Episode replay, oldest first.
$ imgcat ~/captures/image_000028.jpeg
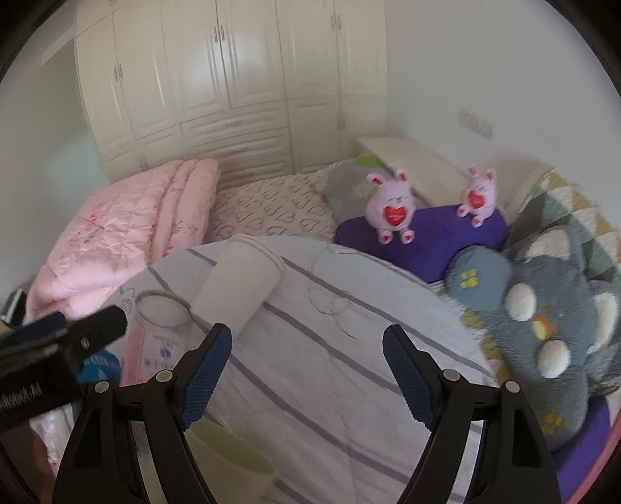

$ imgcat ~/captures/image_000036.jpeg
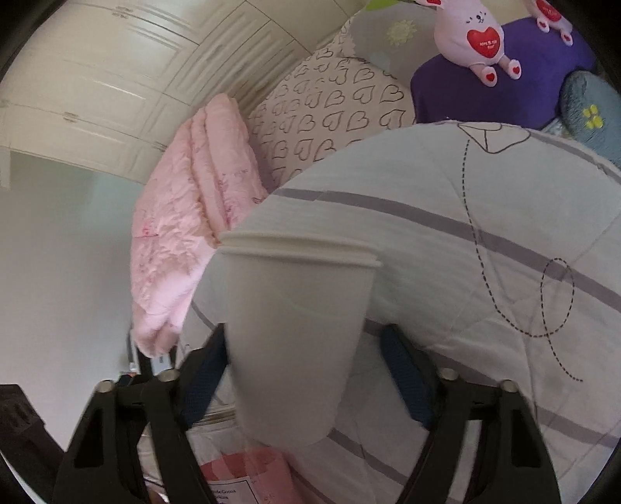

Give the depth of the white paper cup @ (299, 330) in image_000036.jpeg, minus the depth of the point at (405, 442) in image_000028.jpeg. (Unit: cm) -6.1
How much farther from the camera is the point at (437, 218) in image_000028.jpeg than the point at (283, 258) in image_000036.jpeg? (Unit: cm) 48.3
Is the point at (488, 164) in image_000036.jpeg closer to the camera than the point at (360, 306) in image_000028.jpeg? Yes
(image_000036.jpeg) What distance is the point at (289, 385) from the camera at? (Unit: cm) 8.8
